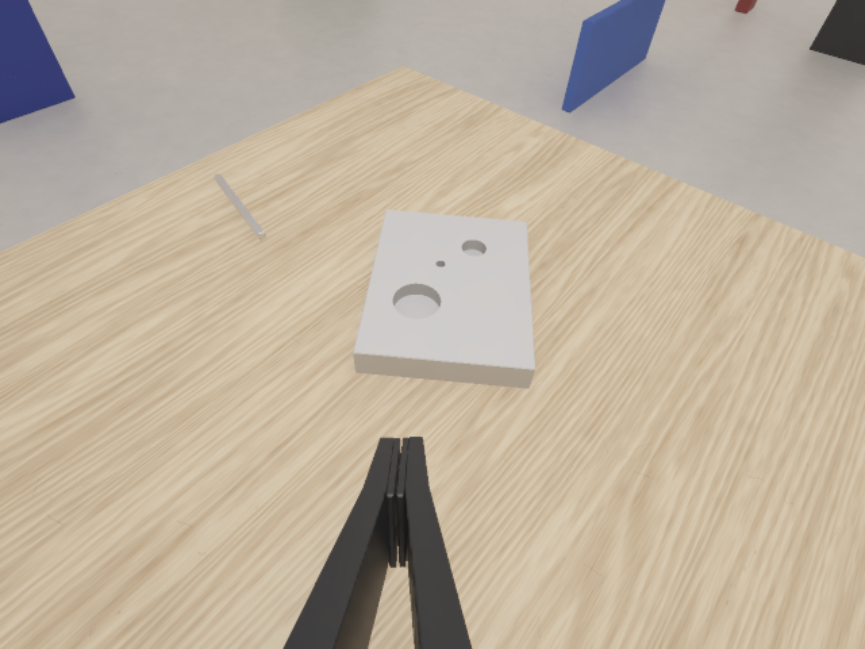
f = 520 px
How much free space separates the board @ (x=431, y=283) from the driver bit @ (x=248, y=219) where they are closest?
roughly 74 mm
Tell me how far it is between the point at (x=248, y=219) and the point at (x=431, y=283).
roughly 135 mm
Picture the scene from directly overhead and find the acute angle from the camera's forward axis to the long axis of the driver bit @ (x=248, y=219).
roughly 38°
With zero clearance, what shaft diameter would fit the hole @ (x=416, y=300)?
roughly 26 mm
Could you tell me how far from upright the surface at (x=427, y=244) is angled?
roughly 90°
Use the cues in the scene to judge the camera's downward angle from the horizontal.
roughly 49°
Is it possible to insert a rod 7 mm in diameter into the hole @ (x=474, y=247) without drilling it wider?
yep
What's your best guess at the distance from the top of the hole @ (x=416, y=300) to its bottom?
roughly 9 mm
